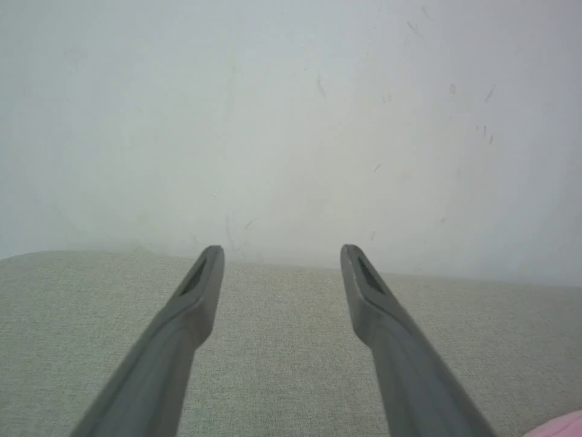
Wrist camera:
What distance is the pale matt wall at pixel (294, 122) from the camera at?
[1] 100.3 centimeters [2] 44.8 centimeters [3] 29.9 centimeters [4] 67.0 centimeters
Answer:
2
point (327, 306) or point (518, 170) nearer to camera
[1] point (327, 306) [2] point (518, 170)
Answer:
1
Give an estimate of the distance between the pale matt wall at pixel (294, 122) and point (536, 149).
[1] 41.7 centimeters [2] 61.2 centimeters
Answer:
1
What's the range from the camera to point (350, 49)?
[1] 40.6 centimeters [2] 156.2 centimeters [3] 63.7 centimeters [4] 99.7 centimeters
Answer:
1
